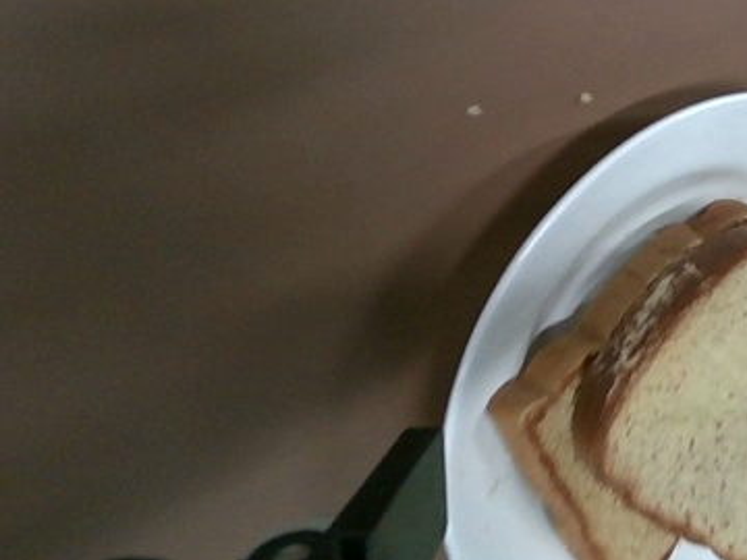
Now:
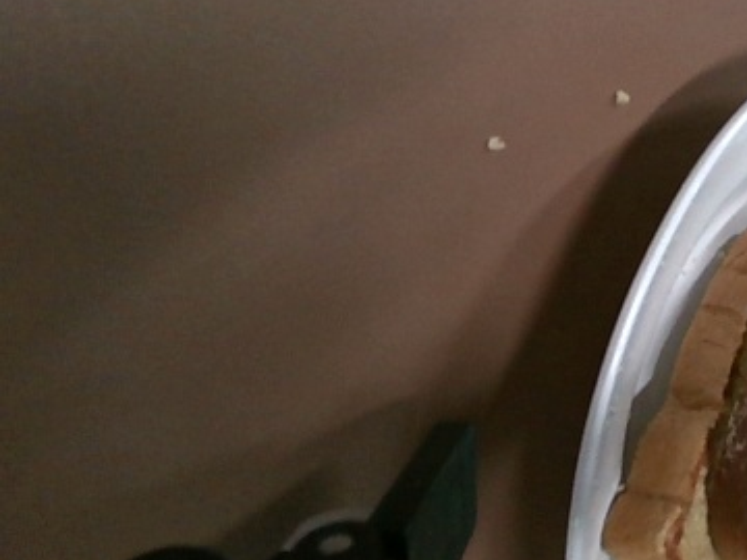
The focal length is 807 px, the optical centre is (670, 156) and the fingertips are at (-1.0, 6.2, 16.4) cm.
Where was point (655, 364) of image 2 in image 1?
[577, 305]
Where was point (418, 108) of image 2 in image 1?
[416, 75]
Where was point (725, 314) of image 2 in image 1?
[635, 278]
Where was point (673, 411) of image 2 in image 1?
[572, 337]
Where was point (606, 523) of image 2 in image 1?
[494, 397]
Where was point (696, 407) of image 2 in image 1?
[589, 339]
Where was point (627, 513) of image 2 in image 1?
[511, 394]
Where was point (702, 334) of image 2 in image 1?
[614, 289]
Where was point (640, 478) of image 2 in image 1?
[530, 374]
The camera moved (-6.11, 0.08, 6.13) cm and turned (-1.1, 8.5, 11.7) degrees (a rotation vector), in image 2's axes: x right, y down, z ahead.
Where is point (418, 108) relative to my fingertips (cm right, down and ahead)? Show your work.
In image 1: (416, 75)
Lens distortion: small
Corrected for the turn = (416, 75) rotated by (1.1, -8.5, -11.7) degrees = (263, 123)
Disparity in x = 263 − 418 = -155 px
Pixels from centre = 263 − 670 = -407 px
Depth = (focal length × move right − pixels from centre × move ahead) / disparity = (807 × (-6.11) − (-407) × 6.13) / (-155) = (-4930.77 − (-2494.91)) / (-155) = -2435.86 / (-155) = 15.7 cm
Right of the camera = (x − centre x) × depth / focal length = (418 − 670) × 15.7 / 807 = -4.9 cm
Down from the camera = (y − centre y) × depth / focal length = (108 − 156) × 15.7 / 807 = -0.9 cm
From the fingertips = (right, down, depth) − fingertips = (-4.9, -0.9, 15.7) − (-1.0, 6.2, 16.4) = (-3.9, -7.1, -0.7) cm
Between the fingers? no
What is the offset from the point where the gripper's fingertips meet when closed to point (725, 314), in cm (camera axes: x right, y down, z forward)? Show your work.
In image 1: (635, 278)
Lens distortion: small
Corrected for the turn = (635, 278) rotated by (1.1, -8.5, -11.7) degrees = (539, 281)
Disparity in x = 539 − 725 = -186 px
Pixels from centre = 539 − 670 = -131 px
Depth = (focal length × move right − pixels from centre × move ahead) / disparity = (807 × (-6.11) − (-131) × 6.13) / (-186) = (-4930.77 − (-803.03)) / (-186) = -4127.74 / (-186) = 22.2 cm
Right of the camera = (x − centre x) × depth / focal length = (725 − 670) × 22.2 / 807 = 1.5 cm
Down from the camera = (y − centre y) × depth / focal length = (314 − 156) × 22.2 / 807 = 4.3 cm
From the fingertips = (right, down, depth) − fingertips = (1.5, 4.3, 22.2) − (-1.0, 6.2, 16.4) = (2.5, -1.9, 5.8) cm
Between the fingers? no
